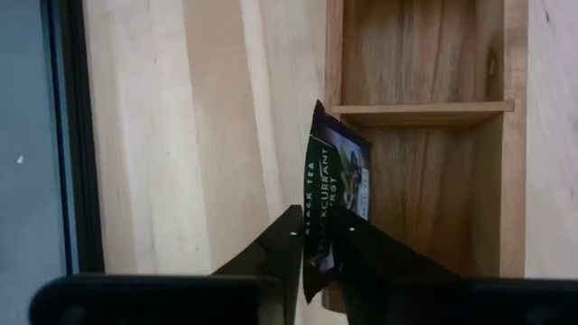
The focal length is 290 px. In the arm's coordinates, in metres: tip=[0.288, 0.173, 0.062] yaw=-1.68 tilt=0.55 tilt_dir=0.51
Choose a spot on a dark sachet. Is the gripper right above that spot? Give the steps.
Dark sachet: at (338, 159)
Where the gripper would land: (318, 216)
Gap right in the picture ≈ 0.008 m
Gap up in the picture ≈ 0.022 m
Picture right, in the arm's axes = (cos(yaw), sin(yaw)) = (cos(-1.68), sin(-1.68)) = (-0.109, -0.994)
Picture up, in the arm's axes = (-sin(yaw), cos(yaw)) = (0.994, -0.109)
Move = gap right × picture right + gap up × picture up = 0.008 × (-0.109, -0.994) + 0.022 × (0.994, -0.109) = (0.021, -0.010) m
Goal = tip + move = (0.288, 0.173) + (0.021, -0.010) = (0.309, 0.163) m
Length of the move = √(0.021² + (-0.010)²) = 0.023 m
Lined up (within 0.02 m)? 0.023 ≥ 0.02, so no
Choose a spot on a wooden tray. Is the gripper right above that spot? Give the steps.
Wooden tray: at (426, 55)
Where the gripper would land: (318, 216)
Gap right in the picture ≈ 0.046 m
Gap up in the picture ≈ 0.084 m
Picture right, in the arm's axes = (cos(yaw), sin(yaw)) = (cos(-1.68), sin(-1.68)) = (-0.109, -0.994)
Picture up, in the arm's axes = (-sin(yaw), cos(yaw)) = (0.994, -0.109)
Move = gap right × picture right + gap up × picture up = 0.046 × (-0.109, -0.994) + 0.084 × (0.994, -0.109) = (0.078, -0.055) m
Goal = tip + move = (0.288, 0.173) + (0.078, -0.055) = (0.366, 0.118) m
Length of the move = √(0.078² + (-0.055)²) = 0.095 m
Lined up (within 0.02 m)? 0.095 ≥ 0.02, so no
